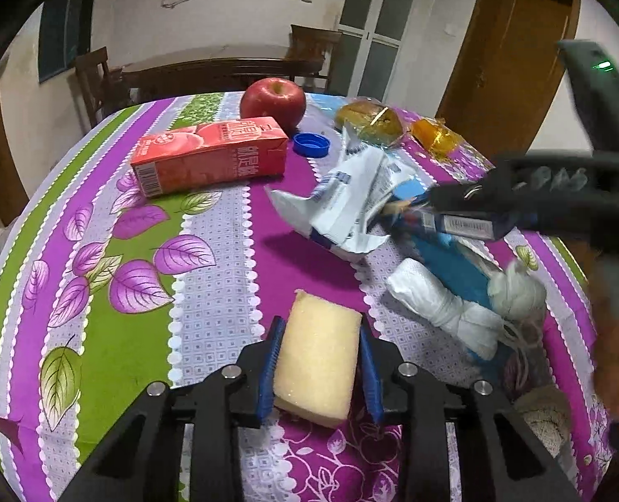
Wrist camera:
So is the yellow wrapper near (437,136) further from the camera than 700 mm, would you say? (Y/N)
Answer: N
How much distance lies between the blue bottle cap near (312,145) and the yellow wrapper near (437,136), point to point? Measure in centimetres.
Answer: around 20.7 cm
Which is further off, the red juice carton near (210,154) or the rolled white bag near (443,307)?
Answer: the red juice carton
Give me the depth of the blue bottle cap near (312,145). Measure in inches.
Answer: around 10.8 in
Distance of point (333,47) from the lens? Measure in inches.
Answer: around 63.7 in
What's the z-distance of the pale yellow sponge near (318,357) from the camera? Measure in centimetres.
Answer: around 9.5 cm
